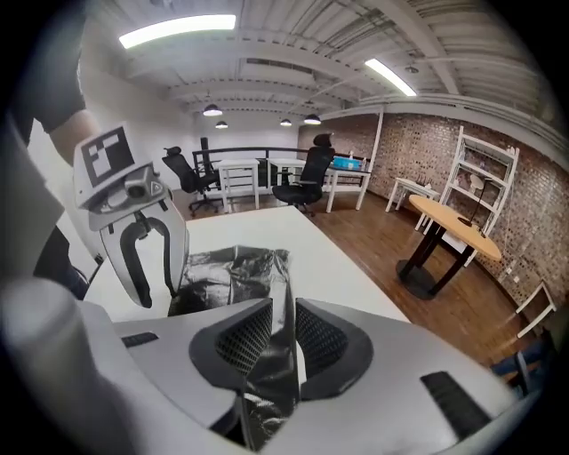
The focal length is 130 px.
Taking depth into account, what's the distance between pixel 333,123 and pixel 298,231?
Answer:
approx. 603.3 cm
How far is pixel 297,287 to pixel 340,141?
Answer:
approx. 564.5 cm
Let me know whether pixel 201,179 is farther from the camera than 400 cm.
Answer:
no
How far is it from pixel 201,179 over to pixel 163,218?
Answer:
approx. 226.9 cm
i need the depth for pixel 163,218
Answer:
approx. 12.4 cm
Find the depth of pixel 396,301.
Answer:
approx. 91.5 cm
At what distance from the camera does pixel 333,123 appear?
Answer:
approx. 432.3 cm
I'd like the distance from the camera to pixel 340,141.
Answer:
approx. 427.9 cm
